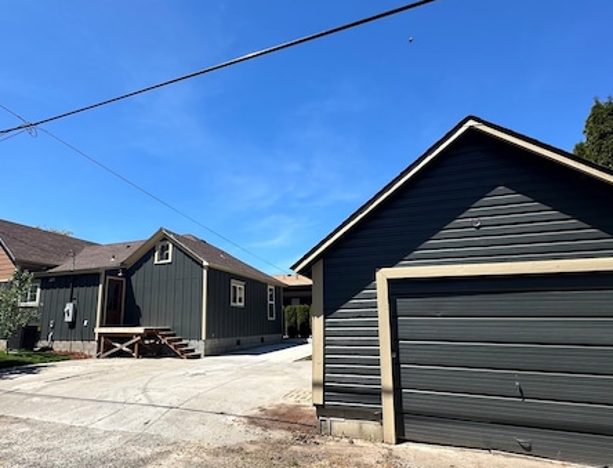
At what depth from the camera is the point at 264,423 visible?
6778 mm

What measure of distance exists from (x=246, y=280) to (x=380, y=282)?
1508 cm

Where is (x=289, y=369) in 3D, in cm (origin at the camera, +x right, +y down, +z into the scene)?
(-59, 431, 1247)

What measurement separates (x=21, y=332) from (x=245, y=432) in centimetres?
1672

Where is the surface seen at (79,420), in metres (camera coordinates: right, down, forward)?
(-4.06, 3.34, 6.63)

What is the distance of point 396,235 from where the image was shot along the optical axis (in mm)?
6591

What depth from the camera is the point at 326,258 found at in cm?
690

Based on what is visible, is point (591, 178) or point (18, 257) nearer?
point (591, 178)

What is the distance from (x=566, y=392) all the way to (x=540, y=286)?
4.62 feet

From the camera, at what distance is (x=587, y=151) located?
1567 centimetres

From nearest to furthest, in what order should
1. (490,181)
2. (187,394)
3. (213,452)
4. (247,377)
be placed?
(213,452)
(490,181)
(187,394)
(247,377)

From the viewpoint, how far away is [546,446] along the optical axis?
549 cm

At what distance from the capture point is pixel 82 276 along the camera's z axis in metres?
17.6

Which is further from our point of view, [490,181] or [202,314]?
[202,314]

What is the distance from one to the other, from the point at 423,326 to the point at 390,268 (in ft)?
3.30

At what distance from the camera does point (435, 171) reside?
6.66 metres

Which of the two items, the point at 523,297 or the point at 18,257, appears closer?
the point at 523,297

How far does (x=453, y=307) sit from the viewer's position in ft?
20.4

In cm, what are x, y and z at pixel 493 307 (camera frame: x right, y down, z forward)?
(267, 108, 604)

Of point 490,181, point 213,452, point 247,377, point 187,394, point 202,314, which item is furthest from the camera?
point 202,314

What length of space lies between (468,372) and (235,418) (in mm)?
3964

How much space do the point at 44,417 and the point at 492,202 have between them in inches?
335

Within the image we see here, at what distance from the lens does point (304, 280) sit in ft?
110
